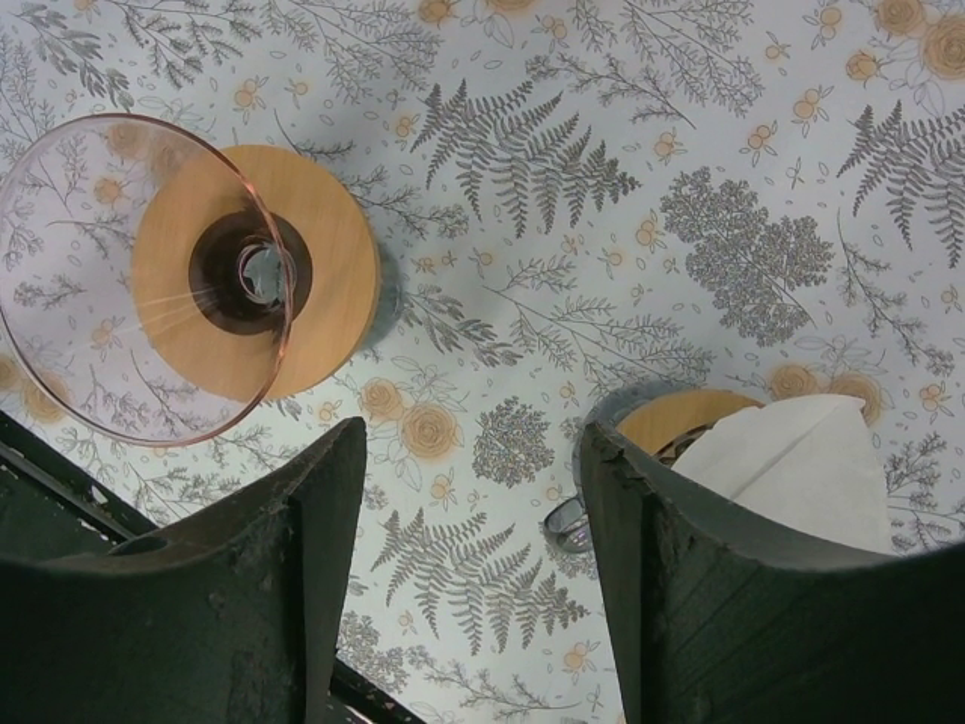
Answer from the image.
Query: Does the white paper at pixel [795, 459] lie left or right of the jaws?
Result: Right
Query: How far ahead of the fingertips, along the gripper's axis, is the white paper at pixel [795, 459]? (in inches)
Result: About 1.4 in
